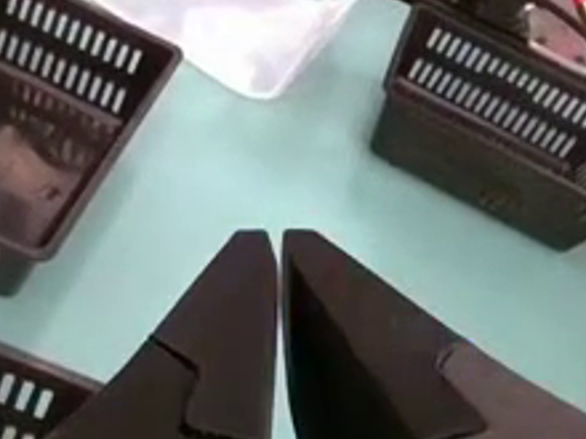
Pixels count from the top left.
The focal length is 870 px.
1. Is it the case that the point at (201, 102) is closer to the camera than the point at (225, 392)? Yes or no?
No
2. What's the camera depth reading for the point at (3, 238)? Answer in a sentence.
It's 31.6 cm away.
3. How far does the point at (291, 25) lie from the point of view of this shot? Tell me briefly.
Maybe 46.7 cm.
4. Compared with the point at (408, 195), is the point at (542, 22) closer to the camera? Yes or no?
No
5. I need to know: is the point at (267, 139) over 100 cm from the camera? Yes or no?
No
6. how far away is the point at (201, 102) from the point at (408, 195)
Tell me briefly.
Estimated: 12.9 cm.
